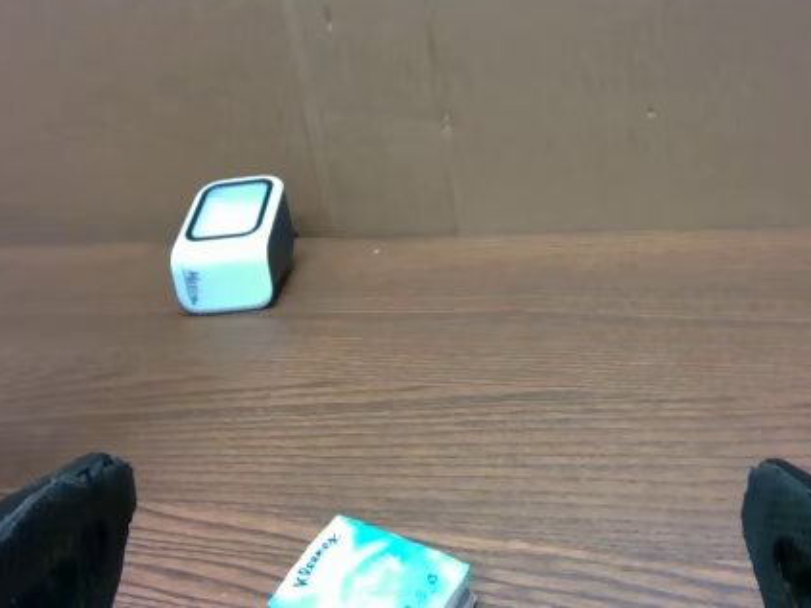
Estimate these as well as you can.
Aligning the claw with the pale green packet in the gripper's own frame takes 3.7 cm to the left and 15.9 cm down.
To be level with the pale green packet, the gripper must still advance 11.4 cm.
